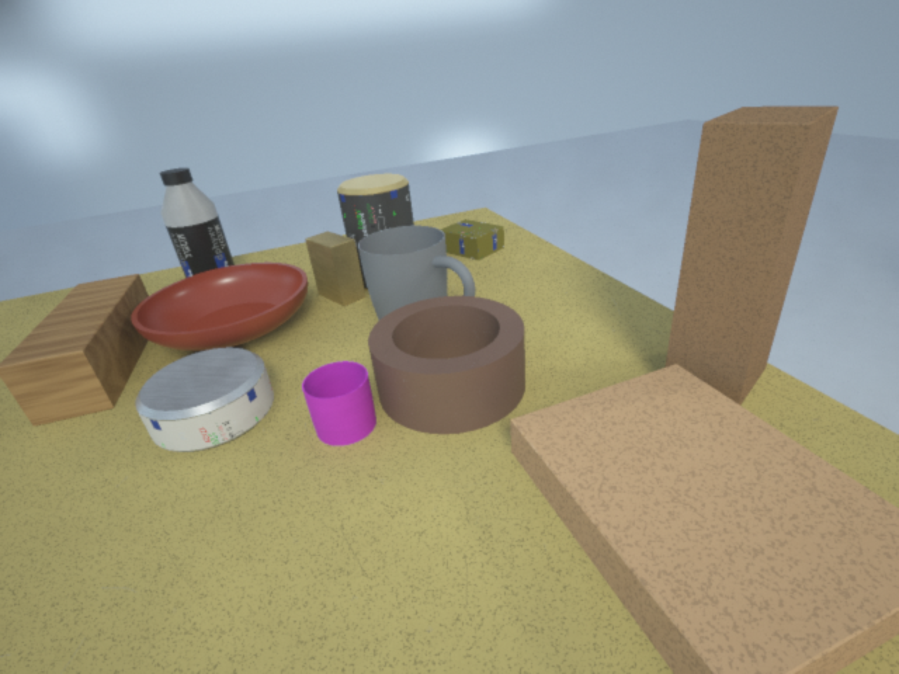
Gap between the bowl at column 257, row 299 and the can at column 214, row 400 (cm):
2.1 centimeters
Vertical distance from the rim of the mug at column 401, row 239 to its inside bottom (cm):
7.0 centimeters
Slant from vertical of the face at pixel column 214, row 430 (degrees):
0°
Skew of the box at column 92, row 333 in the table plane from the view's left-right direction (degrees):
73°
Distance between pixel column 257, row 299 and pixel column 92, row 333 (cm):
16.1 centimeters
